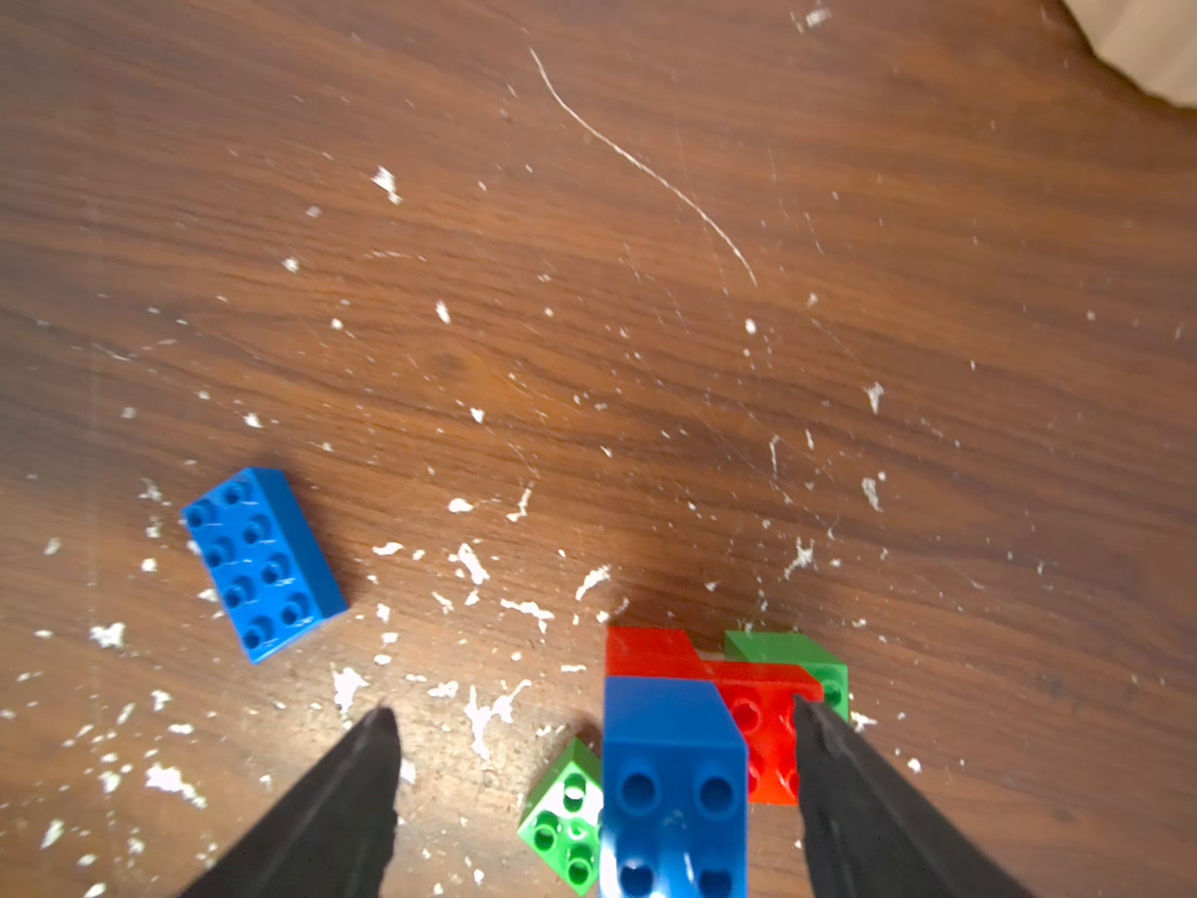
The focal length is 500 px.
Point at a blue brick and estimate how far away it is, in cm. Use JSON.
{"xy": [280, 596], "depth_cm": 19.1}
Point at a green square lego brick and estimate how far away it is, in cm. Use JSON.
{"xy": [749, 646], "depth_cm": 18.4}
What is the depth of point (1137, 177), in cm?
20.7
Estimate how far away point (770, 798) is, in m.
0.141
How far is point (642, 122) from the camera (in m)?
0.220
